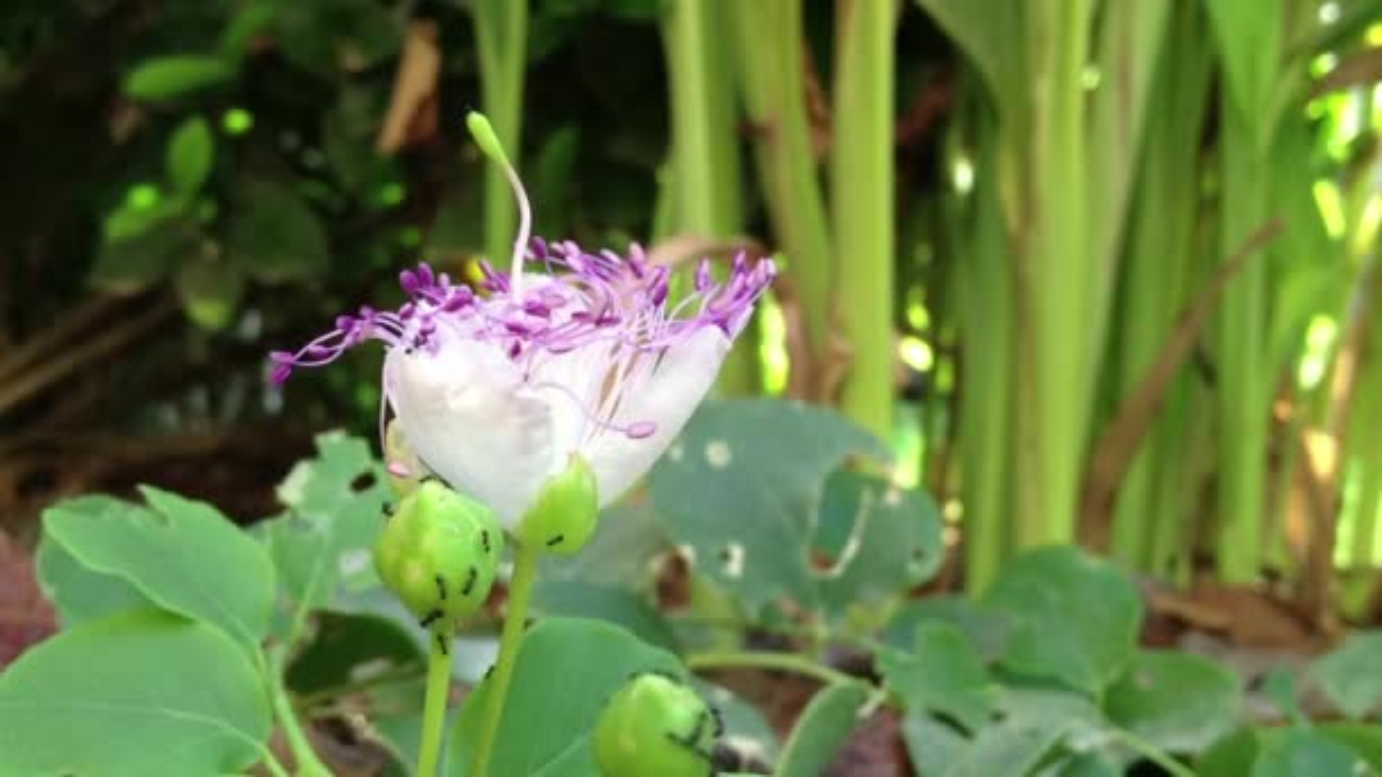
Q: Is the white petal located at [473, 423] nearer the camera than the green leaf located at [755, 494] is? Reply YES or NO.
A: YES
Q: distance from camera to the point at [648, 128]? Roughly is fine.
A: 445 millimetres
Q: Taking 900 millimetres as the threshold, is the point at [1062, 271] beyond it from the camera? Reply YES or NO.
A: NO
Q: How much distance separates the camera from the point at [867, 351]? Roughly is fine.
A: 369 millimetres
Q: Distance of the green leaf located at [755, 494] relative to the white petal located at [473, 423]? Roughly is fine.
A: 106 millimetres
